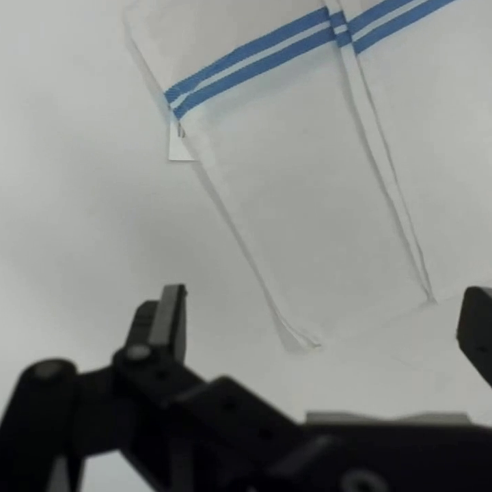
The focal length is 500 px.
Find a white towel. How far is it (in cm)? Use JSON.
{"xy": [242, 59], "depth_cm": 37.1}
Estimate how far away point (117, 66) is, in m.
0.374
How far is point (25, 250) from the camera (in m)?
0.417
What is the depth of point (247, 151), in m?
0.405
